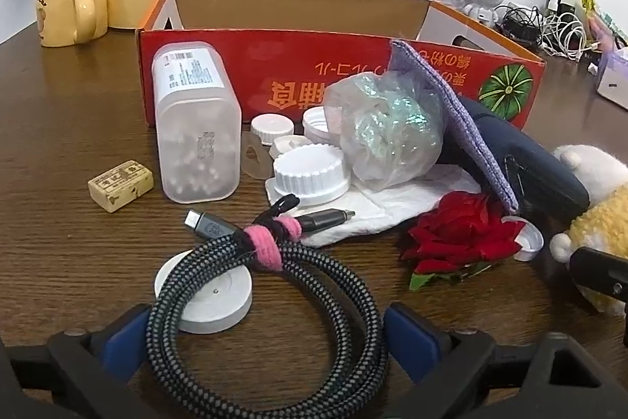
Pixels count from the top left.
foreground pick, the small block vs the white puck:
white puck
object length the small block (mm):
36
camera depth of the plastic bag (mm):
190
